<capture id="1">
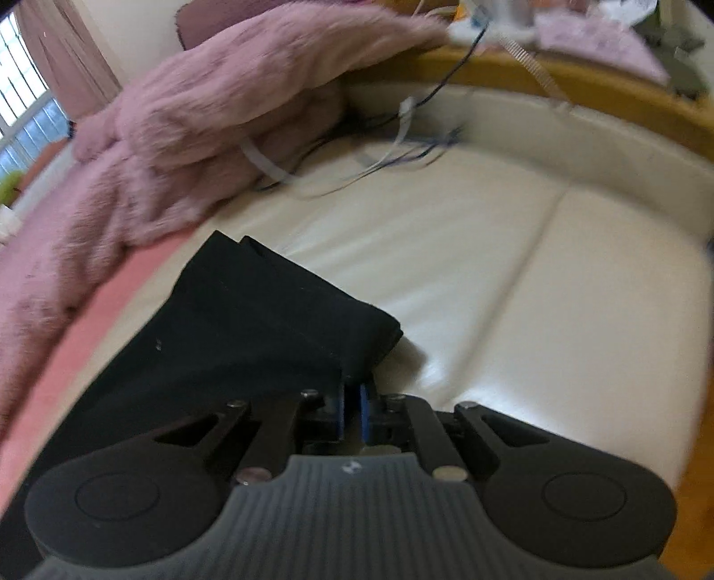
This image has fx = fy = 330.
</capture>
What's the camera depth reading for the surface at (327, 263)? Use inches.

9.3

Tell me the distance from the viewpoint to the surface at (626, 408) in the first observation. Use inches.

4.7

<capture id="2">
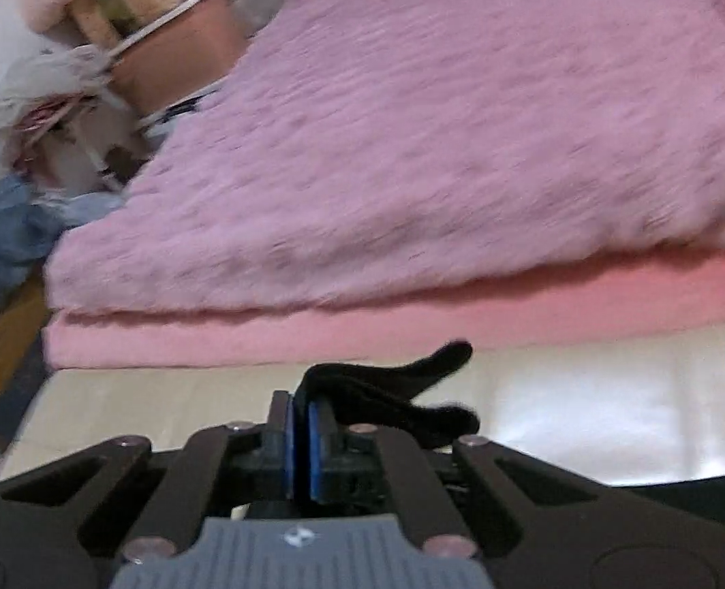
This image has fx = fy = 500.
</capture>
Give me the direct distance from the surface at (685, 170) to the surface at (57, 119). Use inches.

69.5

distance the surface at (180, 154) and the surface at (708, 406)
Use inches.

42.5

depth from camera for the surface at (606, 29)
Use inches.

28.3

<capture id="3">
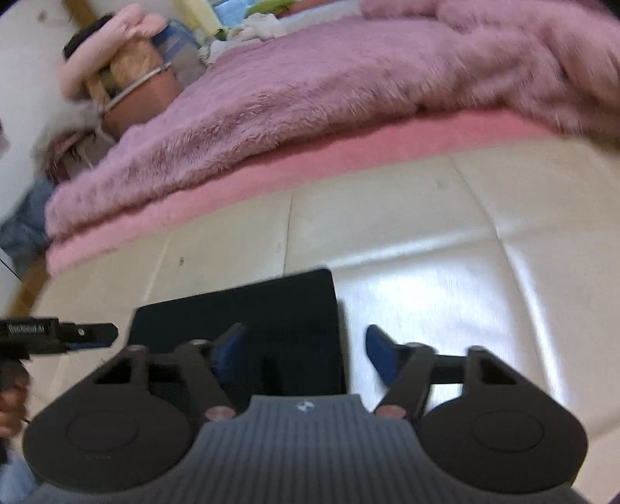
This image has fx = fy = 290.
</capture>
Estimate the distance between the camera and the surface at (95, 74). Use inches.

50.6

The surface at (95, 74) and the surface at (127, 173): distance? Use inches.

69.8

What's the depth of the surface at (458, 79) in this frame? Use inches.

12.0

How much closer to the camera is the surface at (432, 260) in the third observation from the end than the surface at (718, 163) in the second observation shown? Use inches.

7.8

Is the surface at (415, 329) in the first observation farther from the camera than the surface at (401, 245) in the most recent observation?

nope

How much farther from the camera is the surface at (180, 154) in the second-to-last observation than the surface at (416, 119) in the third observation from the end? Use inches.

30.1

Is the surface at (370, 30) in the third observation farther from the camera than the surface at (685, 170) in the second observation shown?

yep

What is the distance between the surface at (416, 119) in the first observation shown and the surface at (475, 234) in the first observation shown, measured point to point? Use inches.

6.7

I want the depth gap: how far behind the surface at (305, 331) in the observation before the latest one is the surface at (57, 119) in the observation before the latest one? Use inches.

32.7

